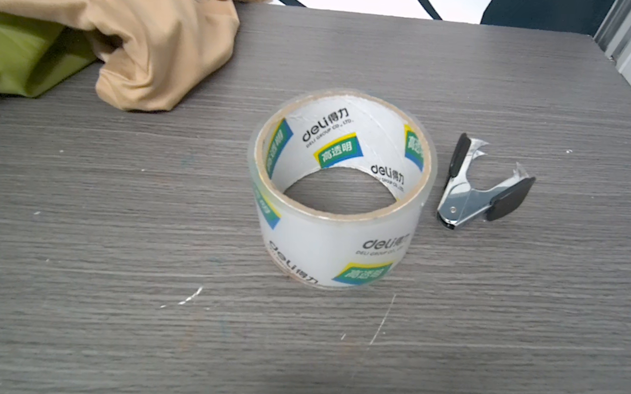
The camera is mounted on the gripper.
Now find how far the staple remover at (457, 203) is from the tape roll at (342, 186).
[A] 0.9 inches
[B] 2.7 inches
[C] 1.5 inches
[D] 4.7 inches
[B]

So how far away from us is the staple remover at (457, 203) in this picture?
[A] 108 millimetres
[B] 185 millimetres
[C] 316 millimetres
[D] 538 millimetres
[B]

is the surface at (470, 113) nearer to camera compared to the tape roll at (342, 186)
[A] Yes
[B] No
[B]

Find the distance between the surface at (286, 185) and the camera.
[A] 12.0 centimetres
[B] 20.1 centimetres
[B]

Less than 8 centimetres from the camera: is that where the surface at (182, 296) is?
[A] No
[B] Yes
[A]

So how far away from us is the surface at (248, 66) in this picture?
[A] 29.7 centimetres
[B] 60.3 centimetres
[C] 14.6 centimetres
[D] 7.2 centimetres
[A]

